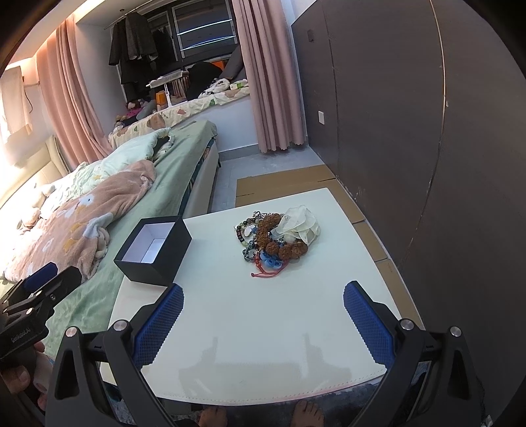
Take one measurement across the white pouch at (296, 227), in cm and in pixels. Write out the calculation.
Real size ≈ 6.2 cm
Edges: (282, 217), (313, 240)
Size in pixels = sqrt((313 - 282)^2 + (240 - 217)^2) = 39 px
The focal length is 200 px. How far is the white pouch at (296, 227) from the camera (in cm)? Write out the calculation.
Depth = focal length * real size / size in pixels = 200 * 6.2 / 39 = 31.8 cm
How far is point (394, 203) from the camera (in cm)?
67.8
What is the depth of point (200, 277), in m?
0.31
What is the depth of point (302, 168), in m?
1.48
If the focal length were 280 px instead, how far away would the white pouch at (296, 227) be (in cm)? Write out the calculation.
Depth = focal length * real size / size in pixels = 280 * 6.2 / 39 = 44.5 cm
